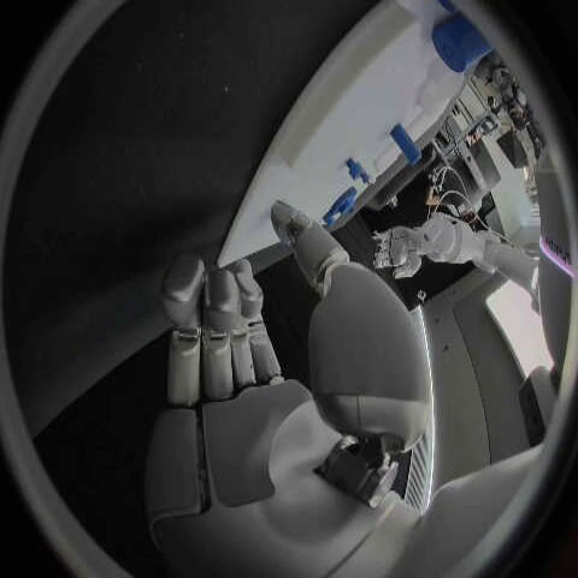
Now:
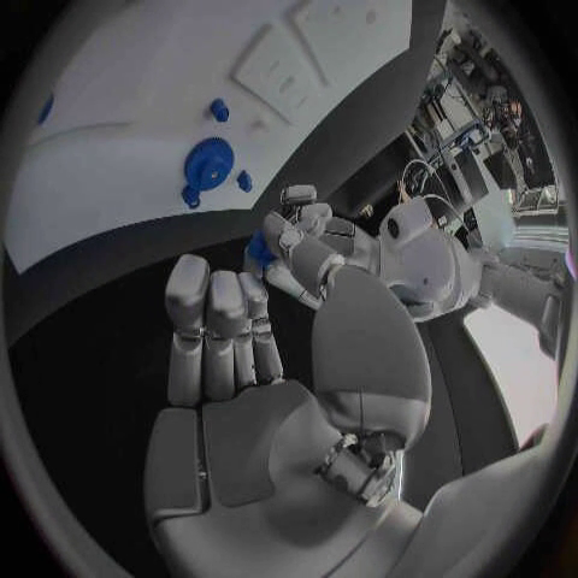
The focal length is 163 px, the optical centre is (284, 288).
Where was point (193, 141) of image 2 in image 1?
[345, 189]
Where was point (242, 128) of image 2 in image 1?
[362, 180]
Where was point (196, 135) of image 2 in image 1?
[348, 186]
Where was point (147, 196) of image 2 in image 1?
[312, 218]
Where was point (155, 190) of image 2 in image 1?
[317, 214]
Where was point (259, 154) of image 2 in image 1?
[358, 190]
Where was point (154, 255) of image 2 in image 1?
[277, 257]
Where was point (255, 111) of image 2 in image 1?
[370, 171]
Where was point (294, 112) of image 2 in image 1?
[383, 168]
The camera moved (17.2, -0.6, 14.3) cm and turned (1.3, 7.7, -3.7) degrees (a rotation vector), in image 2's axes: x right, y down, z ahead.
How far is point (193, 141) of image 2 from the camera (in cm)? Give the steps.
Match in image 1: (345, 189)
Lens distortion: too large to triangulate
Estimated depth ≈ 12.4 cm
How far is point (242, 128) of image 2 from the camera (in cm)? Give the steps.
Match in image 1: (362, 180)
Lens distortion: too large to triangulate
Estimated depth ≈ 15.0 cm
